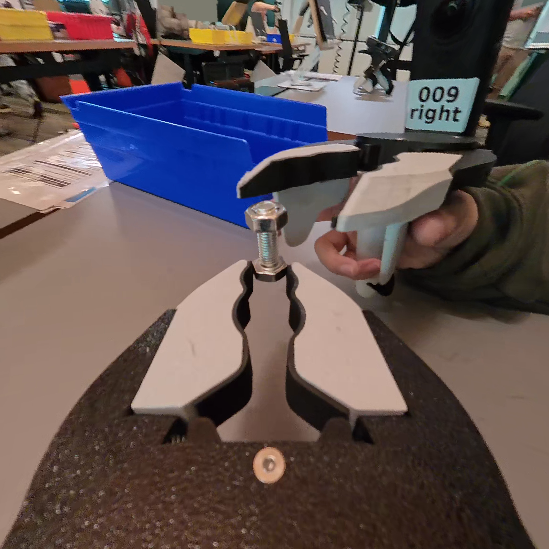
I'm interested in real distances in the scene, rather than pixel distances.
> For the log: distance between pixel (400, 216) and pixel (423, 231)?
Around 51 mm.
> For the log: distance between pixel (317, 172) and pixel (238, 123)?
Around 370 mm.
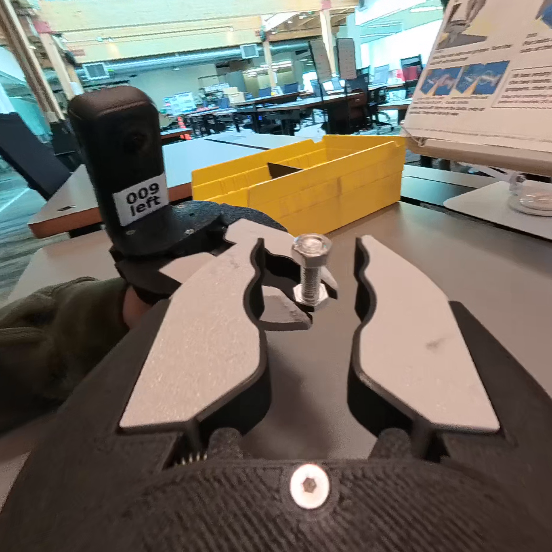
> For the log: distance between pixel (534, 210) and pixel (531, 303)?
Around 197 mm.
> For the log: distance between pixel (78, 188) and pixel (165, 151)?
Around 614 mm.
